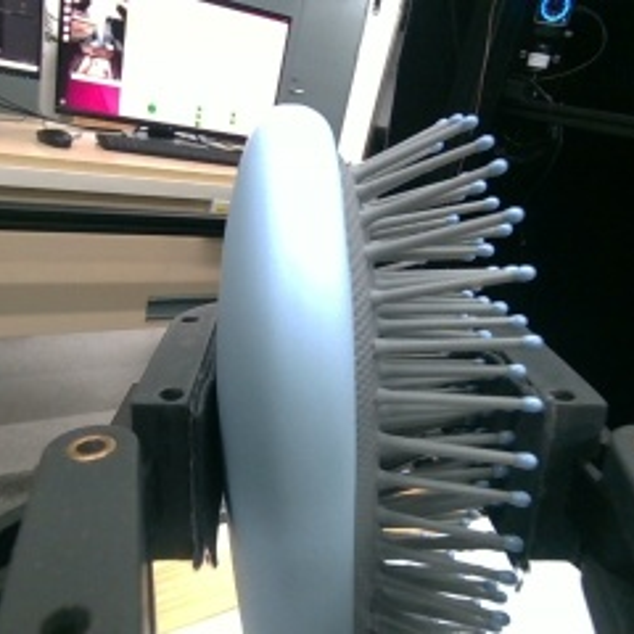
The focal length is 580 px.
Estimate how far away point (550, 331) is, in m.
1.335
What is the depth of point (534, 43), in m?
1.251
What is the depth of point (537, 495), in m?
0.078
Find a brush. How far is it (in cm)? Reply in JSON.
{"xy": [365, 376], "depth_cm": 7.4}
